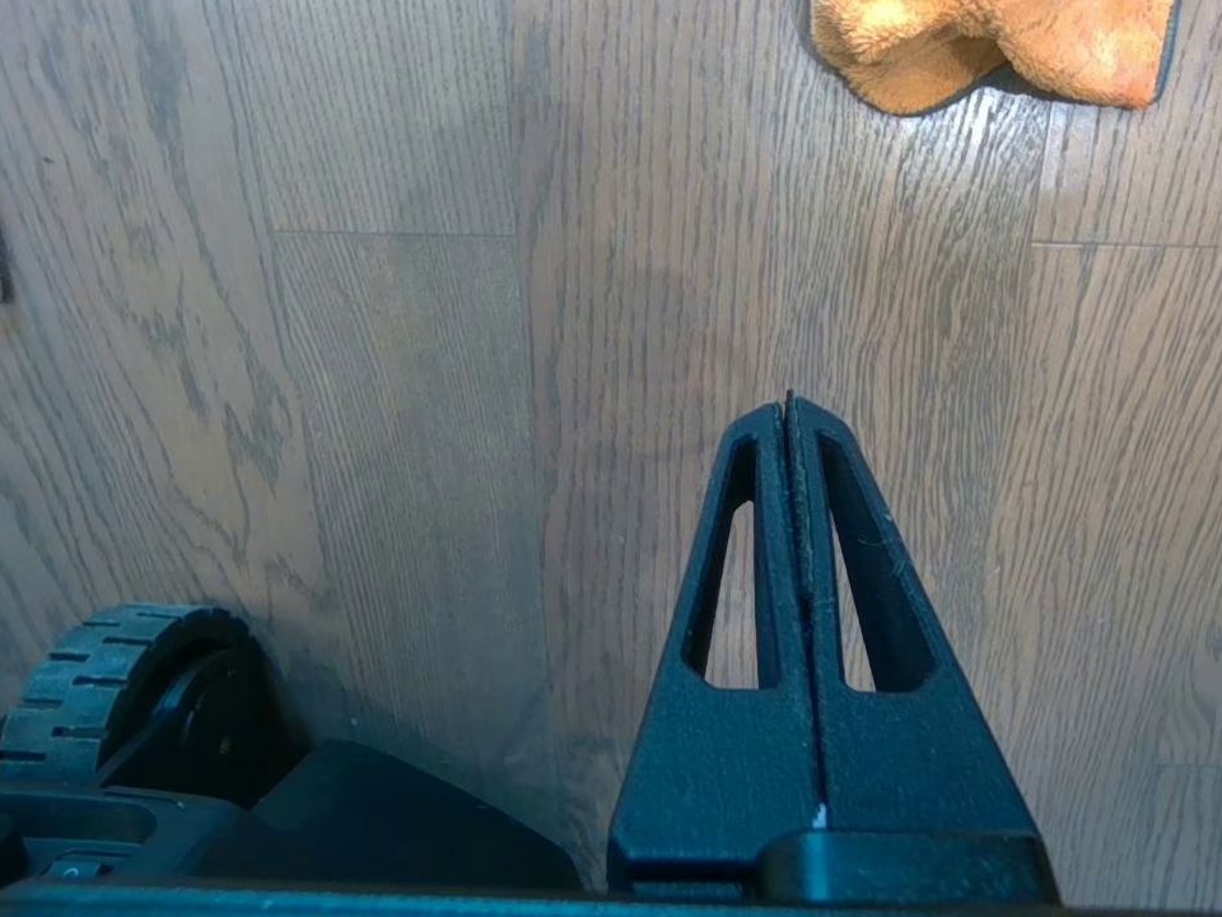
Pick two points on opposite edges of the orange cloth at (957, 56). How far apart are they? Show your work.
Physical span ≈ 15.3 cm
Opposite edges: (824, 56), (1162, 56)
Apparent span = 1162 − 824 = 338 px
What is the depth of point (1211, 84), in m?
0.377
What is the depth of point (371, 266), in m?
0.421
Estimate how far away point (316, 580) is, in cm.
48.8
